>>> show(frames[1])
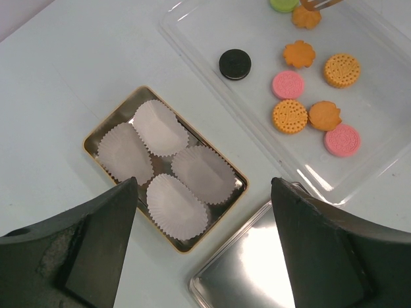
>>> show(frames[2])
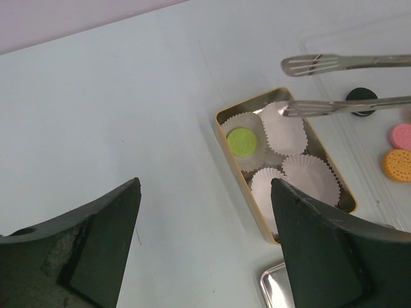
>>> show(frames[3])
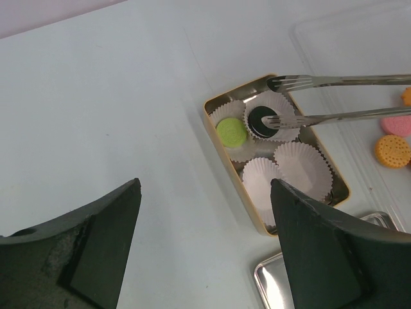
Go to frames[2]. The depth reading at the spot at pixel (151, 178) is 37.1 cm.
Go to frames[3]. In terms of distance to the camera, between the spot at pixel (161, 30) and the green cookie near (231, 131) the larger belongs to the spot at pixel (161, 30).
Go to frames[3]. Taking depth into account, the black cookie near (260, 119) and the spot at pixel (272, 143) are 3.9 cm apart.
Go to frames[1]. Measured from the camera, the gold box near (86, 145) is 32.4 cm away.
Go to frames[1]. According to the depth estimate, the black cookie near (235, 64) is 37.1 cm from the camera.
